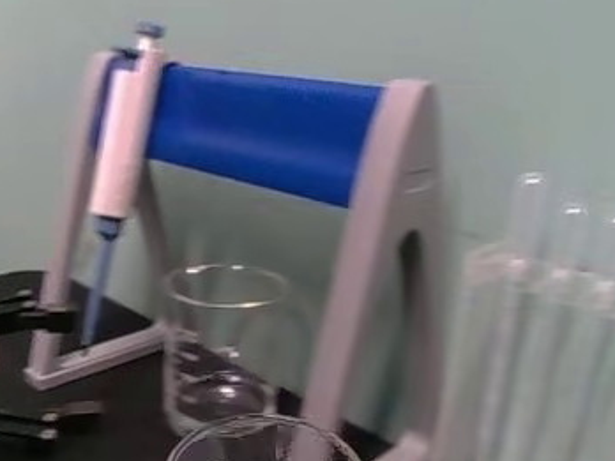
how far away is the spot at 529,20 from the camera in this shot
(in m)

Depth: 0.421 m.

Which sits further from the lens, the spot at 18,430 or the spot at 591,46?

That would be the spot at 591,46.

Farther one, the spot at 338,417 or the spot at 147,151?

It's the spot at 147,151.

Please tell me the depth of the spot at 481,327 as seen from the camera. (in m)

Approximately 0.405 m.

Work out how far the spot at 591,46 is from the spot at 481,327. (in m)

Around 0.162 m, point to point.

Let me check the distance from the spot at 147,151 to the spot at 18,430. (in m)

About 0.239 m, straight-line.

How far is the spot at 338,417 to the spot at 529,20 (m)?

My estimate is 0.250 m.

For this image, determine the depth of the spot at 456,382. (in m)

0.403 m from the camera.

